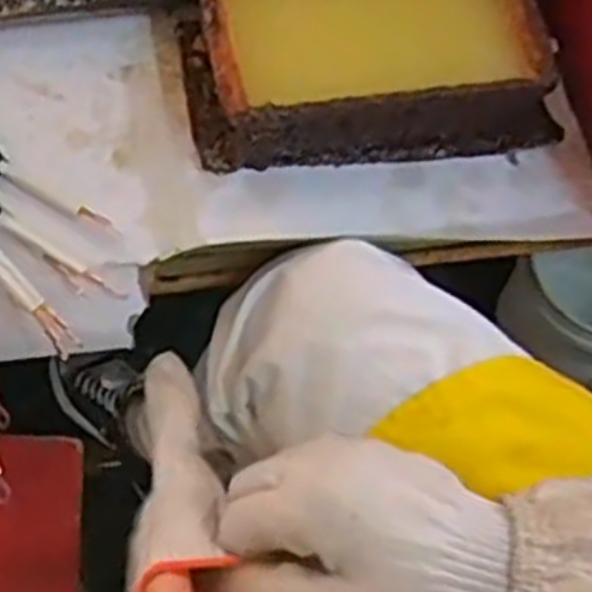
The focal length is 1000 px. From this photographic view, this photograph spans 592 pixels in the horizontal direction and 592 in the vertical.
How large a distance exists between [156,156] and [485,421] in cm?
26.6

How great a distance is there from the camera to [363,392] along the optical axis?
1.755 ft

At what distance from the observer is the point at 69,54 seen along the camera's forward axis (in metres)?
0.66

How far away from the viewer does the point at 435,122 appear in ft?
2.10

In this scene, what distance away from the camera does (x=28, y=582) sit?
1.998 ft

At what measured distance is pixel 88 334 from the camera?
1.978 ft

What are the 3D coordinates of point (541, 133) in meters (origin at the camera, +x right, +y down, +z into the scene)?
(0.156, -0.106, 0.676)

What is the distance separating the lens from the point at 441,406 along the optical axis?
1.728 feet

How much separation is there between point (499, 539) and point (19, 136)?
0.39m

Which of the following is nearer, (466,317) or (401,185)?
(466,317)

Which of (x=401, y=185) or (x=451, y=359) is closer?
(x=451, y=359)

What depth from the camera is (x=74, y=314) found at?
598 millimetres

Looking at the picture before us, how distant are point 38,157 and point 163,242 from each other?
0.338ft

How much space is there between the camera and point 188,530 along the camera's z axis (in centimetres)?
44.4

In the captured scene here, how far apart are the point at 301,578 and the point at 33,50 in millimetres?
414

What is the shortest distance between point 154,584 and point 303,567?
0.203 ft

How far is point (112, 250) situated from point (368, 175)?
0.572ft

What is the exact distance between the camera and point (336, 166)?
2.141ft

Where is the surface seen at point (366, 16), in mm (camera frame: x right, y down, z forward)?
(44, -182, 658)

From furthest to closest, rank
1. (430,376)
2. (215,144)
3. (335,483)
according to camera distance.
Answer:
(215,144), (430,376), (335,483)

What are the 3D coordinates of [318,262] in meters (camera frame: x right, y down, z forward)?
(0.011, -0.019, 0.563)

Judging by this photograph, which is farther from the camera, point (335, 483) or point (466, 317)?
point (466, 317)

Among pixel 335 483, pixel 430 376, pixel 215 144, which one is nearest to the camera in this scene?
pixel 335 483
